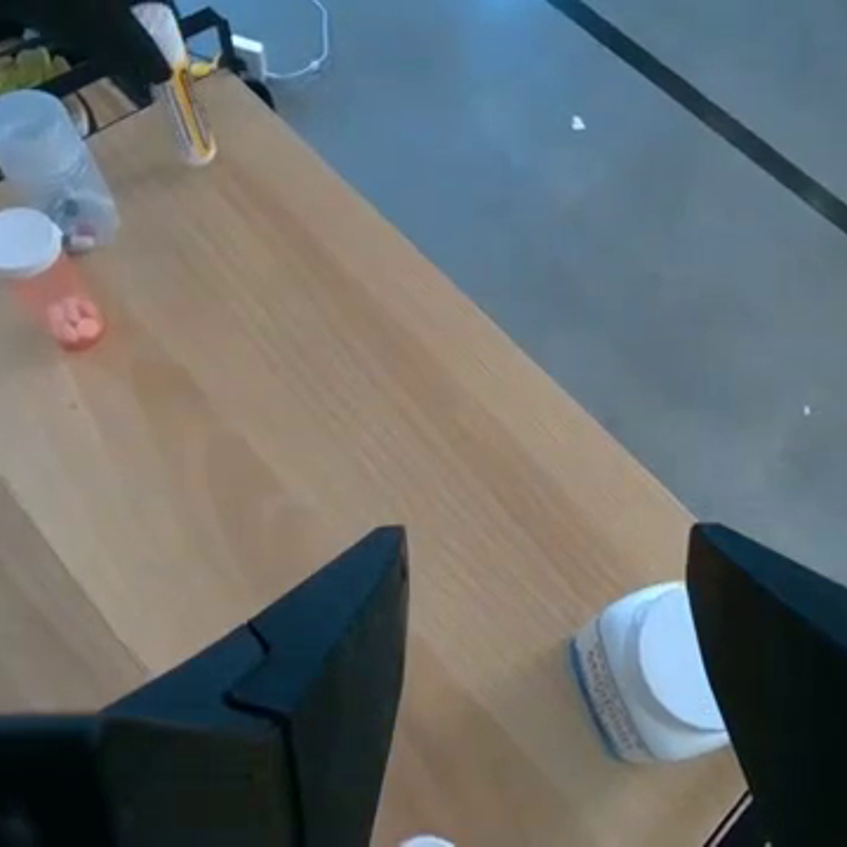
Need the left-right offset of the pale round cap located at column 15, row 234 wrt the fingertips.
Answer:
left 177 mm
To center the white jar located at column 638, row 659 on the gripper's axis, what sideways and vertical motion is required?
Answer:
right 30 mm and down 78 mm
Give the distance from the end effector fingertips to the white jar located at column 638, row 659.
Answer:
approximately 115 mm
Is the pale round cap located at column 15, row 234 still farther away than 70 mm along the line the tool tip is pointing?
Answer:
yep
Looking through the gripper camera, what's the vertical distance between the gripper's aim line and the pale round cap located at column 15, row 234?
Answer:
up 26 mm
